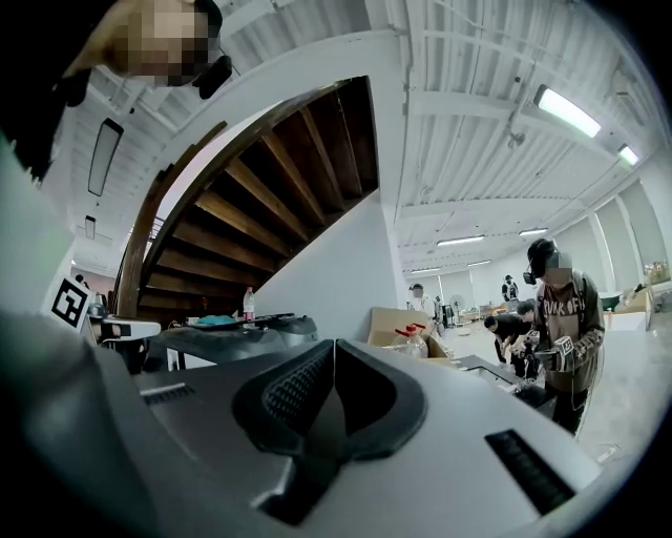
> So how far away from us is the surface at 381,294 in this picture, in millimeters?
1604mm
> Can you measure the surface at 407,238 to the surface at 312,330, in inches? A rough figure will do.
122in
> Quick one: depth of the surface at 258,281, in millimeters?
1833mm
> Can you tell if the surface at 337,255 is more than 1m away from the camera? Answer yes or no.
yes
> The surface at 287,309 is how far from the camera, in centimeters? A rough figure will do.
174cm
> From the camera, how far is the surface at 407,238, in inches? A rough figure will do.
137in
